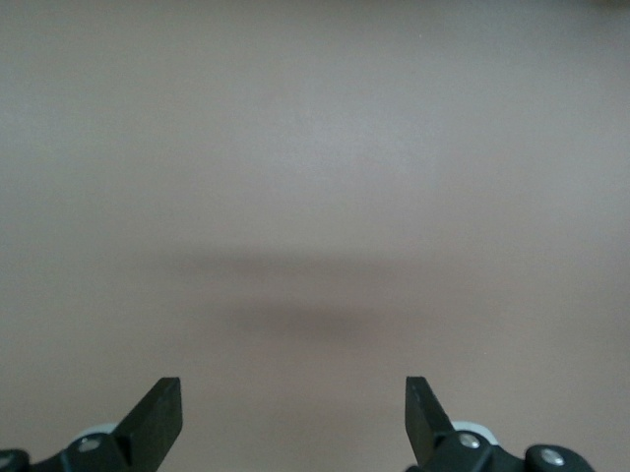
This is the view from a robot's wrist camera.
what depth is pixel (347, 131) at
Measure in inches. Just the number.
20.0
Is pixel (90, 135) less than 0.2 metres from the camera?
No.
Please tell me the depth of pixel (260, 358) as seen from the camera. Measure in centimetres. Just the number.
54.6
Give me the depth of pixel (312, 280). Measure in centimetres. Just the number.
53.3
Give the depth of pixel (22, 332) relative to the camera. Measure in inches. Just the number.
21.3
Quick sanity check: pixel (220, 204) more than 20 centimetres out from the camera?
Yes.
